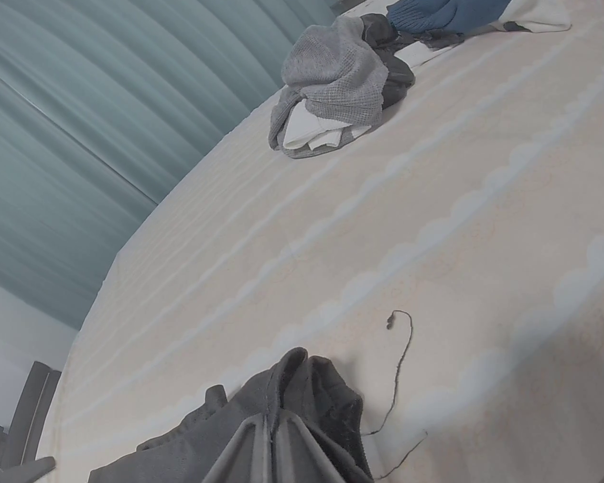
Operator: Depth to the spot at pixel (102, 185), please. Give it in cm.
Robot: About 122.3 centimetres
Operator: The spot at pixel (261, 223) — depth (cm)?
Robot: About 27.8 centimetres
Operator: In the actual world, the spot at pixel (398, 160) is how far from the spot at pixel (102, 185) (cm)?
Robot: About 165.2 centimetres
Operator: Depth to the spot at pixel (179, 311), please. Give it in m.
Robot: About 0.265 metres
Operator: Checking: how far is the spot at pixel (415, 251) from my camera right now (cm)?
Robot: About 14.3 centimetres
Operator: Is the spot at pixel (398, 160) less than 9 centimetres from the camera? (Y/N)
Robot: N
